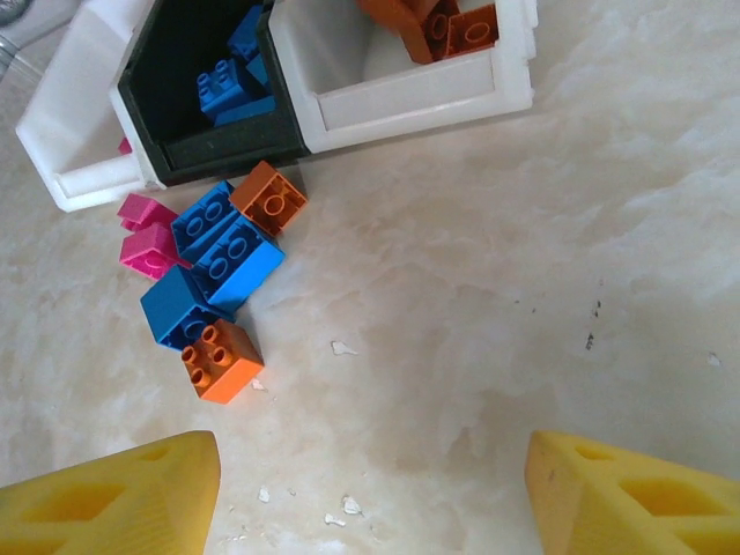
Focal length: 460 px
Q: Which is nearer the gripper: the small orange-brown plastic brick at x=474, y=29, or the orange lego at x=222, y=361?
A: the orange lego
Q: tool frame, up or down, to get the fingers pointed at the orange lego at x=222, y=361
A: down
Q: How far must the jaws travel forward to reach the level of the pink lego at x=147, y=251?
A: roughly 19.6 centimeters
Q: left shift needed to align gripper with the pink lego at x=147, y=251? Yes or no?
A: yes
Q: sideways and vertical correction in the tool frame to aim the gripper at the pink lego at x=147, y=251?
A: 14.0 centimeters to the left; 3.4 centimeters down
